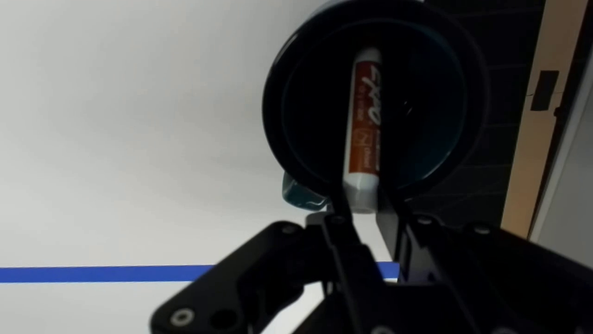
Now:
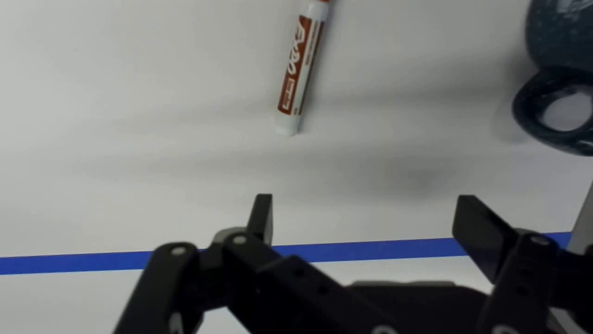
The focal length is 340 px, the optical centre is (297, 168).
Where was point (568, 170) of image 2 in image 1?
hidden
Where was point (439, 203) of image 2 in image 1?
hidden
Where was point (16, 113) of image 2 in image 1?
out of view
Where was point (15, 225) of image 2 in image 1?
out of view
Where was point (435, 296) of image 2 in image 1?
on the gripper
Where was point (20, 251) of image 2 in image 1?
out of view
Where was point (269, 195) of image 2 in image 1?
on the gripper
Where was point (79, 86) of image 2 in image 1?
out of view
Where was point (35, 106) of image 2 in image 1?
out of view
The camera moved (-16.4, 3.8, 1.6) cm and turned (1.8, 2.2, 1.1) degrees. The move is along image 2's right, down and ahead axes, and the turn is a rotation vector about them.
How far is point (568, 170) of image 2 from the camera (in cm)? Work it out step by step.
Match in image 1: hidden, so can't triangulate
Estimated depth ≈ 28.1 cm
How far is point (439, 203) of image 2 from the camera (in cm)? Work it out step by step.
Match in image 1: hidden, so can't triangulate
Estimated depth ≈ 29.7 cm
